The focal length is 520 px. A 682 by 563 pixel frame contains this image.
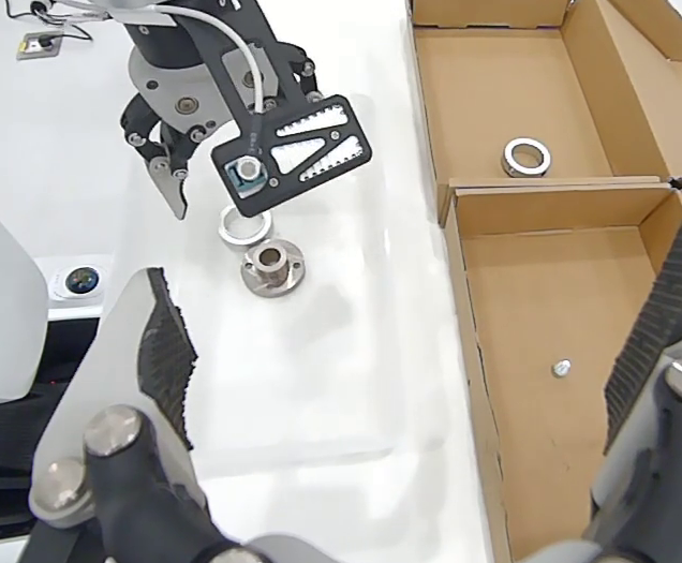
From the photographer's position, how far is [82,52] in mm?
1711

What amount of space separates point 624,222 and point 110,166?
1.371 meters

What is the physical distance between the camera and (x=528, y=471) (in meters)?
0.395

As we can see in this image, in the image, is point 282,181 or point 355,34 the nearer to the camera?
point 282,181

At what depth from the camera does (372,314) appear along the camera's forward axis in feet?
1.529

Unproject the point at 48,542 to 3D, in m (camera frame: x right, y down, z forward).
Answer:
(-0.043, 0.038, 0.086)

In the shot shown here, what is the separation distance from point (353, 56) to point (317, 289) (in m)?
0.312

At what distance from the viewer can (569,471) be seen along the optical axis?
39.2 centimetres

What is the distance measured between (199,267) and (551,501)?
0.354m

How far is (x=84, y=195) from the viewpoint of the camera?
145.1 cm

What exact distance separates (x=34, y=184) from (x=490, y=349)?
4.664ft

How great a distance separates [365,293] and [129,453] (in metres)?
0.396

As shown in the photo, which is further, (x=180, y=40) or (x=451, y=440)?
(x=451, y=440)

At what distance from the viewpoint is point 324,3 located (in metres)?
0.664

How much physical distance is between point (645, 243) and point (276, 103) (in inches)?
15.93

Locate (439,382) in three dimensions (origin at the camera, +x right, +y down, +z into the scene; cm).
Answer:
(7.8, 8.5, 43.5)

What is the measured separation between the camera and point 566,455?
39.8 centimetres

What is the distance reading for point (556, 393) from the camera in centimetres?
42.1

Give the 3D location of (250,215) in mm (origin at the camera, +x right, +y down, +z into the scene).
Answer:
(-41, -30, 241)

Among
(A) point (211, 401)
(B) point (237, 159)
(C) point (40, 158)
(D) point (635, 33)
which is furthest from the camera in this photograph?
(C) point (40, 158)

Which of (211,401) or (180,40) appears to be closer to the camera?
(180,40)

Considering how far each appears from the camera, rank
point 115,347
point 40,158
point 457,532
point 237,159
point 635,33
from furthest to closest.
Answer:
1. point 40,158
2. point 635,33
3. point 457,532
4. point 237,159
5. point 115,347

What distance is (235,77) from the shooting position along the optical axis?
24.0cm
